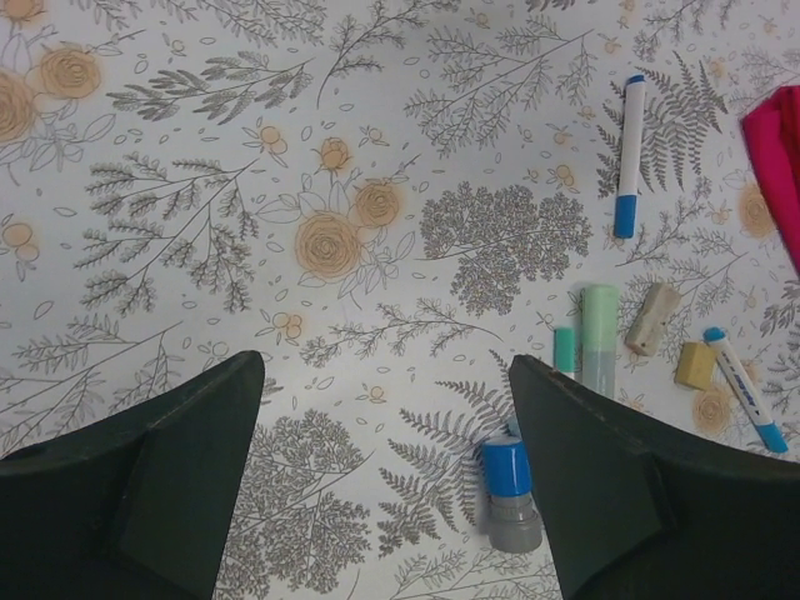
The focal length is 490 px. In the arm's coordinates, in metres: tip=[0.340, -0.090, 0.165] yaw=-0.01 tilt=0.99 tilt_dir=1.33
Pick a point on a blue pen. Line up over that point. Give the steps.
Blue pen: pixel (634, 88)
Where the gripper would land: (308, 351)
Offset right in the image ≈ 0.235 m
Offset up in the image ≈ 0.194 m
Image right, in the arm's axes = (cos(yaw), sin(yaw)) = (cos(-0.01), sin(-0.01)) = (1.000, -0.010)
Image up, in the arm's axes = (-sin(yaw), cos(yaw)) = (0.010, 1.000)
Move = offset right · image right + offset up · image up = 0.235 · (1.000, -0.010) + 0.194 · (0.010, 1.000) = (0.237, 0.192) m
New position = tip + move = (0.340, -0.090) + (0.237, 0.192) = (0.577, 0.102) m
Length of the move = √(0.237² + 0.192²) = 0.305 m
Lined up already (within 0.02 m)? 0.305 ≥ 0.02, so no
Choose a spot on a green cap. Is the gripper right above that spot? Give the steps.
Green cap: pixel (601, 299)
Where the gripper would land: (308, 351)
Offset right in the image ≈ 0.195 m
Offset up in the image ≈ 0.035 m
Image right, in the arm's axes = (cos(yaw), sin(yaw)) = (cos(-0.01), sin(-0.01)) = (1.000, -0.010)
Image up, in the arm's axes = (-sin(yaw), cos(yaw)) = (0.010, 1.000)
Move = offset right · image right + offset up · image up = 0.195 · (1.000, -0.010) + 0.035 · (0.010, 1.000) = (0.195, 0.033) m
New position = tip + move = (0.340, -0.090) + (0.195, 0.033) = (0.535, -0.057) m
Length of the move = √(0.195² + 0.033²) = 0.198 m
Lined up (within 0.02 m)? 0.198 ≥ 0.02, so no
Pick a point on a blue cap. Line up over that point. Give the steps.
Blue cap: pixel (506, 468)
Where the gripper would land: (308, 351)
Offset right in the image ≈ 0.117 m
Offset up in the image ≈ -0.070 m
Image right, in the arm's axes = (cos(yaw), sin(yaw)) = (cos(-0.01), sin(-0.01)) = (1.000, -0.010)
Image up, in the arm's axes = (-sin(yaw), cos(yaw)) = (0.010, 1.000)
Move = offset right · image right + offset up · image up = 0.117 · (1.000, -0.010) + (-0.070) · (0.010, 1.000) = (0.116, -0.071) m
New position = tip + move = (0.340, -0.090) + (0.116, -0.071) = (0.456, -0.161) m
Length of the move = √(0.116² + (-0.071)²) = 0.136 m
Lined up already (within 0.02 m)? 0.136 ≥ 0.02, so no
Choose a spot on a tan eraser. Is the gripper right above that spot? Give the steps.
Tan eraser: pixel (663, 300)
Where the gripper would land: (308, 351)
Offset right in the image ≈ 0.256 m
Offset up in the image ≈ 0.037 m
Image right, in the arm's axes = (cos(yaw), sin(yaw)) = (cos(-0.01), sin(-0.01)) = (1.000, -0.010)
Image up, in the arm's axes = (-sin(yaw), cos(yaw)) = (0.010, 1.000)
Move = offset right · image right + offset up · image up = 0.256 · (1.000, -0.010) + 0.037 · (0.010, 1.000) = (0.256, 0.034) m
New position = tip + move = (0.340, -0.090) + (0.256, 0.034) = (0.596, -0.056) m
Length of the move = √(0.256² + 0.034²) = 0.258 m
Lined up (within 0.02 m)? 0.258 ≥ 0.02, so no
